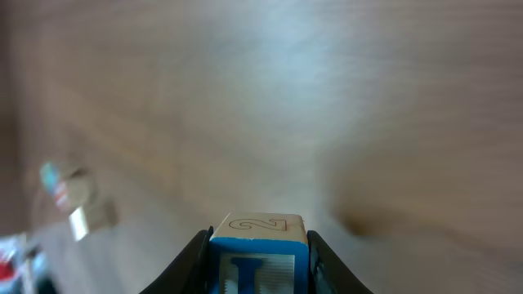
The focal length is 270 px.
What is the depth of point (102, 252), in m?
0.333
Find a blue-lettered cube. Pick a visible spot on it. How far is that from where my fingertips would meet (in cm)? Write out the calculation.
Where the fingertips would meet: at (258, 243), depth ≈ 9.5 cm
Blue-lettered cube: at (258, 245), depth ≈ 7.9 cm
Forward = object depth - fingertip depth = 7.9 - 9.5 = -1.6 cm
Right of the fingertips ≈ 0.0 cm
Down from the fingertips ≈ -0.5 cm
Distance = √(forward² + right² + down²) = √((-1.6)² + 0.0² + (-0.5)²) = 1.7 cm
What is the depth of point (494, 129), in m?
0.080
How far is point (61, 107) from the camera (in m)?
0.354
